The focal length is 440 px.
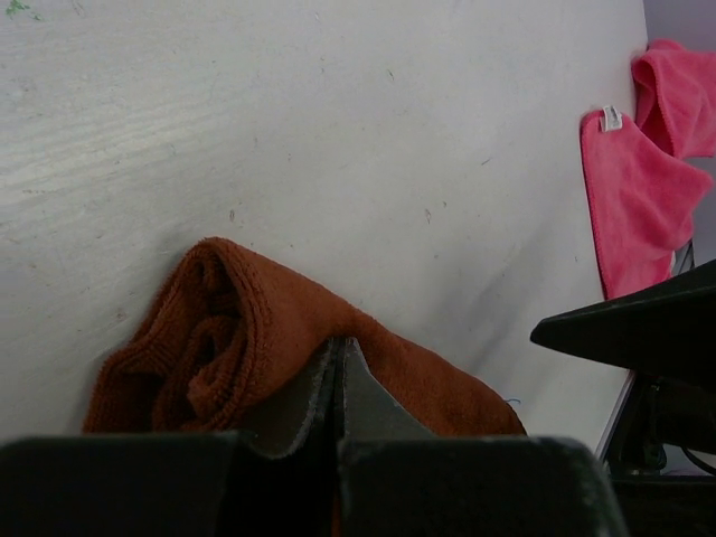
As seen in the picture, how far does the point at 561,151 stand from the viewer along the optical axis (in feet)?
1.05

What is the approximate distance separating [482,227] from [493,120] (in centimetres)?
6.5

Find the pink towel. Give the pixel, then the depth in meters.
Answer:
[649,190], 0.423 meters

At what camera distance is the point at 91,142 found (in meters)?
0.11

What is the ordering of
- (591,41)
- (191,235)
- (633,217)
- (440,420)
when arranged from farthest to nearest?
(633,217) > (591,41) > (440,420) > (191,235)

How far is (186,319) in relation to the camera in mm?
119

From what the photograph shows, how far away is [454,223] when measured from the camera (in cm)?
22.5

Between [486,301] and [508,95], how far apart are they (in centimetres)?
12.8

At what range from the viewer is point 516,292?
10.65 inches

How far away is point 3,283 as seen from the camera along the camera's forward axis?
101mm

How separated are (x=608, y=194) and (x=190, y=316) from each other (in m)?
0.38

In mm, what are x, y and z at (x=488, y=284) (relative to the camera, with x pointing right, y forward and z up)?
(70, 248, -7)

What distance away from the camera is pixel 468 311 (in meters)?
0.23

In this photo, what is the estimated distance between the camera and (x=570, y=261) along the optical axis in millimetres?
331

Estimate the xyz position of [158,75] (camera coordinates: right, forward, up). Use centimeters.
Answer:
(-6.0, 12.4, 5.7)

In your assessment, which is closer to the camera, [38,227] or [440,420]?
[38,227]

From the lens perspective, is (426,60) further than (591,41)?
No

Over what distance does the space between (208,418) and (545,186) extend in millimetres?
273
